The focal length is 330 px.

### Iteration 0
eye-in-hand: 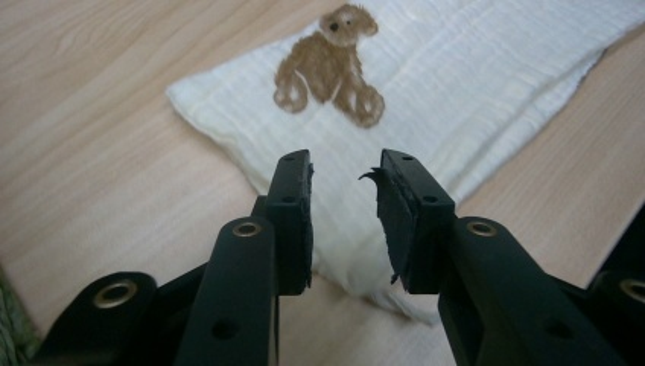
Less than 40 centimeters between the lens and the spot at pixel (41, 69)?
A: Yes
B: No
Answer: A

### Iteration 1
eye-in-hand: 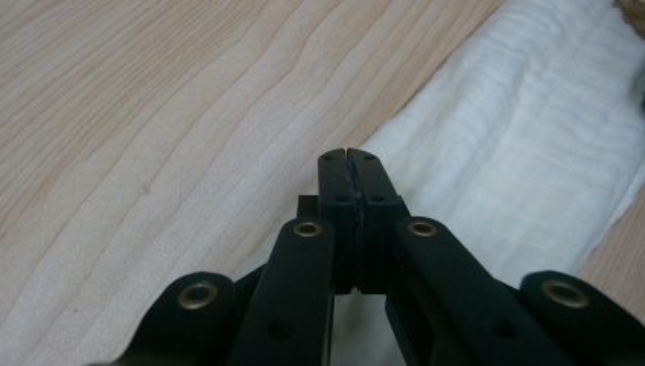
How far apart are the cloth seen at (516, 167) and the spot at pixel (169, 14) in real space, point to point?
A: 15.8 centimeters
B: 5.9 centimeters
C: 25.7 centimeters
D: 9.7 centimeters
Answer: A
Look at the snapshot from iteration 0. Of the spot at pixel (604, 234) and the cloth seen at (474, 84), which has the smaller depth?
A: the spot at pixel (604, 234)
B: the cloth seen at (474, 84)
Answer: A

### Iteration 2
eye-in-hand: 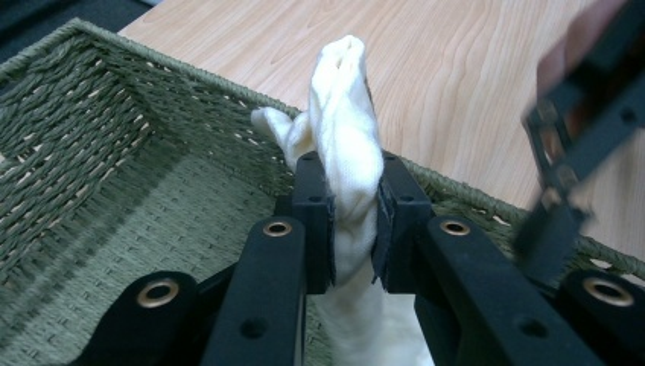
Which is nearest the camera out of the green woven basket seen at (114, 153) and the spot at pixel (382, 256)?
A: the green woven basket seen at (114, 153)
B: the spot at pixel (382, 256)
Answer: B
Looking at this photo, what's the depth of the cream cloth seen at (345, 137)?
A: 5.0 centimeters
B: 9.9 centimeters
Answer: B
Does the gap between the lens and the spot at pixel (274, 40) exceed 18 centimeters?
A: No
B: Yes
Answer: B
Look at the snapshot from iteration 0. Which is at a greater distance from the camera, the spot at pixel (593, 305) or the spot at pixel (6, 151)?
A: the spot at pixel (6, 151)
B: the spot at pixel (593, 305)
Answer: A
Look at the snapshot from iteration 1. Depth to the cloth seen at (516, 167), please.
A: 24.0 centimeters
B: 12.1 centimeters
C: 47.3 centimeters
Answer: B
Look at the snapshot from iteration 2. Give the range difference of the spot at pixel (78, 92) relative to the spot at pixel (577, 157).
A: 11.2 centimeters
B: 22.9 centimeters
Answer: A
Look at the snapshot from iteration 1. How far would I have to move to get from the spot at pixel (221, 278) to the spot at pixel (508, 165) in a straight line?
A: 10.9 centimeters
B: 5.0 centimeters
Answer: A
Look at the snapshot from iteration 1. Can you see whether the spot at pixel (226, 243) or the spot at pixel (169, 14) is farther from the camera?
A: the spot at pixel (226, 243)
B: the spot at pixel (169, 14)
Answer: B
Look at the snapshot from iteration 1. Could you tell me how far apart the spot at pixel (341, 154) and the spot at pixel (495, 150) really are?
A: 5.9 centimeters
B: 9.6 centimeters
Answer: A
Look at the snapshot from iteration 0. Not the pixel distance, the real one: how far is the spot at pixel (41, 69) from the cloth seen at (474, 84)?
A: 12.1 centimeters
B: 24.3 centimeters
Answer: B
